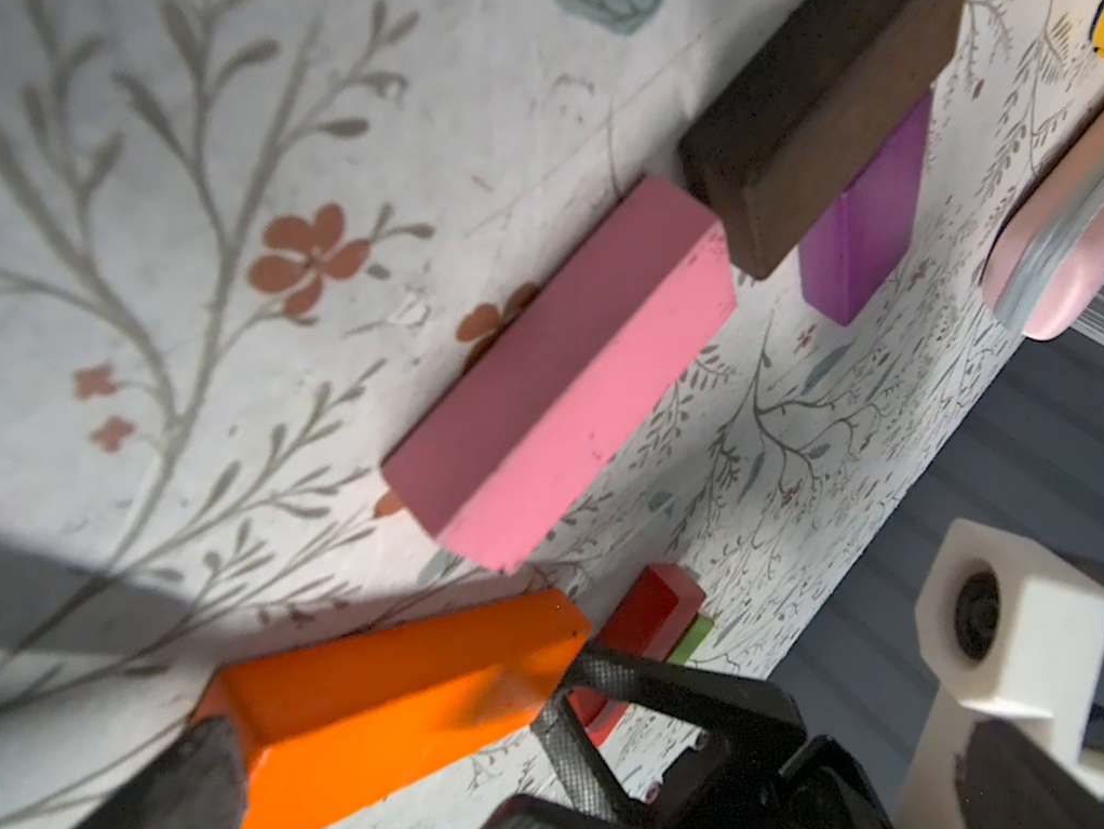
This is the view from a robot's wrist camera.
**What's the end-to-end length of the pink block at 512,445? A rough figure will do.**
Approx. 6cm

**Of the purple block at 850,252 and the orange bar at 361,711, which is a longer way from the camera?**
The purple block

